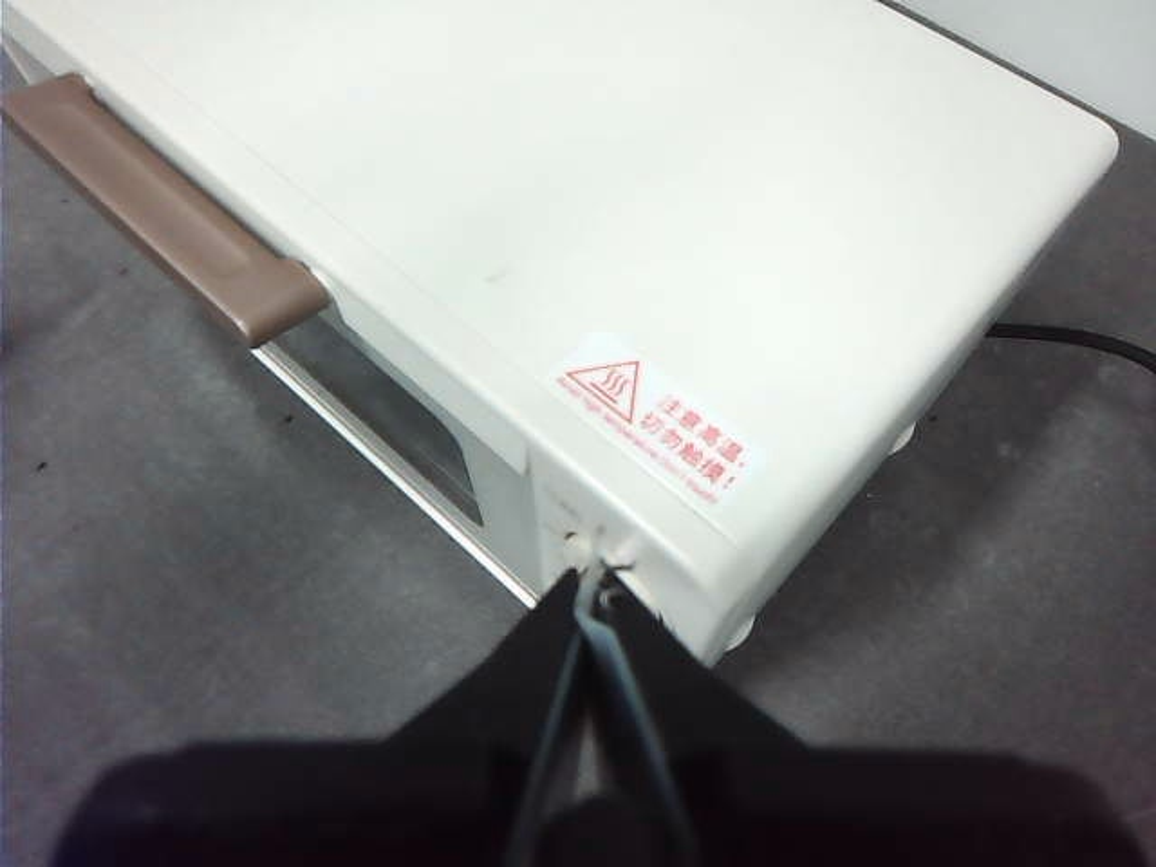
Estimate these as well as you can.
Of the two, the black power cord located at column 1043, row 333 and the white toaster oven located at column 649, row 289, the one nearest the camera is the white toaster oven.
